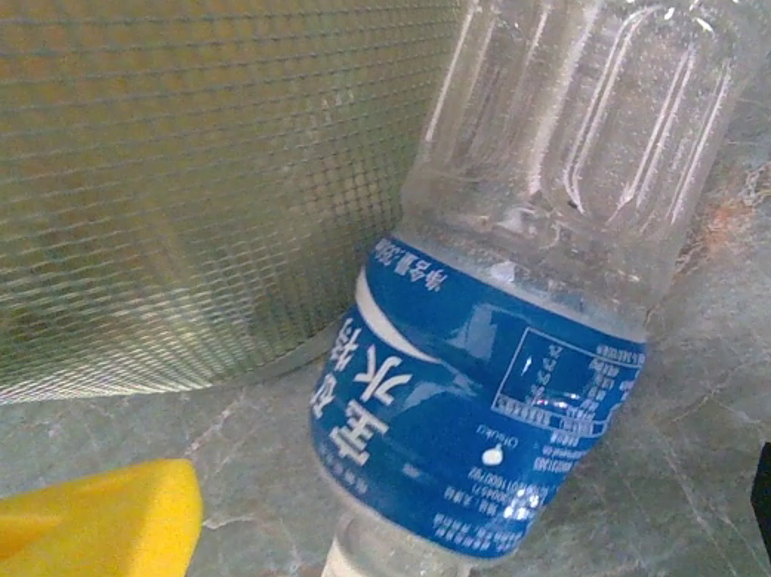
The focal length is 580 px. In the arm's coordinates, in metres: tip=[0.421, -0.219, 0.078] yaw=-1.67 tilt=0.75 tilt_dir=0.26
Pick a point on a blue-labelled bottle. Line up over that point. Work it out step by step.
Blue-labelled bottle: pixel (484, 361)
Going straight down, the gripper lands at: (483, 470)
Error right in the image ~ 0.001 m
Error up in the image ~ 0.018 m
Image right, in the arm's axes = (cos(yaw), sin(yaw)) = (cos(-1.67), sin(-1.67)) = (-0.099, -0.995)
Image up, in the arm's axes = (-sin(yaw), cos(yaw)) = (0.995, -0.099)
Move = error right * image right + error up * image up = 0.001 * (-0.099, -0.995) + 0.018 * (0.995, -0.099) = (0.018, -0.003) m
Goal = tip + move = (0.421, -0.219) + (0.018, -0.003) = (0.439, -0.222) m
Length of the move = sqrt(0.018**2 + (-0.003)**2) = 0.018 m
Lined up before the move (within 0.02 m)? 0.018 < 0.02, so yes
